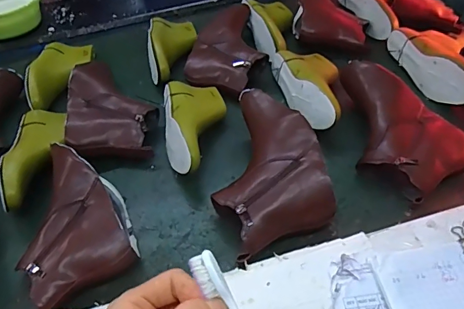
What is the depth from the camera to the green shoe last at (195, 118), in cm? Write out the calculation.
Opposite edges: (183, 82), (183, 174)
Real size parallel to the image plane: about 15.9 cm
Size in the image = 174 - 82 = 92 px
Focal length: about 410 px
Depth = focal length * real size / size in the image = 410 * 15.9 / 92 = 70.9 cm
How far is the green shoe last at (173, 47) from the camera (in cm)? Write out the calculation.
Opposite edges: (156, 17), (156, 85)
Real size parallel to the image plane: about 15.1 cm
Size in the image = 85 - 17 = 68 px
Depth = focal length * real size / size in the image = 410 * 15.1 / 68 = 91.0 cm
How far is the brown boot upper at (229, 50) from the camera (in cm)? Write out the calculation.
Opposite edges: (246, 5), (194, 85)
Real size parallel to the image plane: about 20.9 cm
Size in the image = sqrt((246 - 194)^2 + (85 - 5)^2) = 95 px
Depth = focal length * real size / size in the image = 410 * 20.9 / 95 = 90.2 cm
